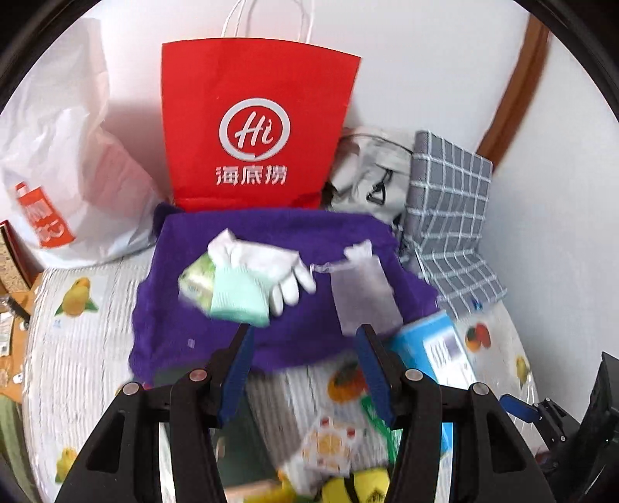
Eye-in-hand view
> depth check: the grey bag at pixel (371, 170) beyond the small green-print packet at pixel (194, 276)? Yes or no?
Yes.
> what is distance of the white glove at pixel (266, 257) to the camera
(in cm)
Looks like 28.7 cm.
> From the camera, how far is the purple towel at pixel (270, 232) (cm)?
It's about 34.3 cm away.
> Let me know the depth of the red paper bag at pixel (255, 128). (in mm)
Estimated at 241 mm.
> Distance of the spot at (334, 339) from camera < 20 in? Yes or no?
Yes.
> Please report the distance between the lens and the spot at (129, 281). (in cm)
About 25.5 cm from the camera.
